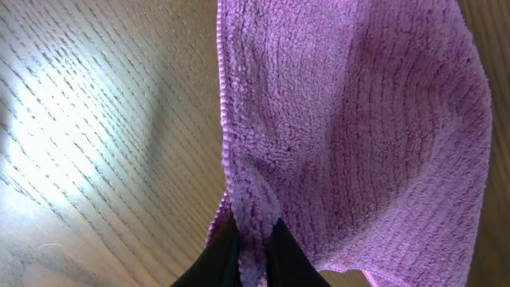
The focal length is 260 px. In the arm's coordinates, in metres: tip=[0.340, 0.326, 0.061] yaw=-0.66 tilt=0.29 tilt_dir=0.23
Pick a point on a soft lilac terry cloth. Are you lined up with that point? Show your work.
Soft lilac terry cloth: at (356, 118)
Where the gripper would land: (252, 237)
Error right in the picture ≈ 0.074 m
Error up in the picture ≈ 0.036 m
Picture right, in the arm's axes = (cos(yaw), sin(yaw)) = (cos(-0.66), sin(-0.66)) = (0.790, -0.613)
Picture up, in the arm's axes = (-sin(yaw), cos(yaw)) = (0.613, 0.790)
Move = error right * picture right + error up * picture up = 0.074 * (0.790, -0.613) + 0.036 * (0.613, 0.790) = (0.081, -0.017) m
New position = tip + move = (0.340, 0.326) + (0.081, -0.017) = (0.421, 0.309) m
Length of the move = sqrt(0.081^2 + (-0.017)^2) = 0.083 m
Lined up (within 0.02 m)? 0.083 >= 0.02, so no
